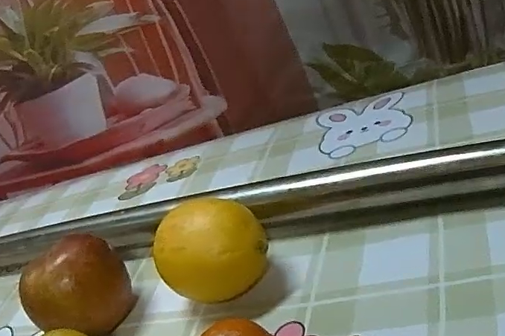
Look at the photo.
Jaw opening for the big yellow fruit near [211, 244]? Give it in centimeters. Tell me briefly.
Close to 6.0 cm.

Work out how far the big yellow fruit near [211, 244] is from the camera's viewpoint. Give it in centimeters. Tell me briefly.
Roughly 27.4 cm.

